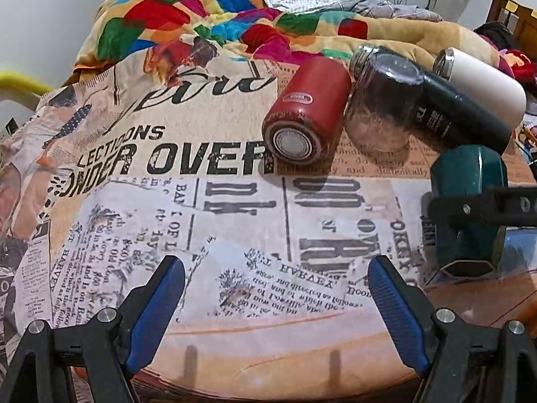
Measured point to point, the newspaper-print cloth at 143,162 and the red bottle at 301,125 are 158 mm apart.
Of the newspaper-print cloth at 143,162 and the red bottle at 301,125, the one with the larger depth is the newspaper-print cloth.
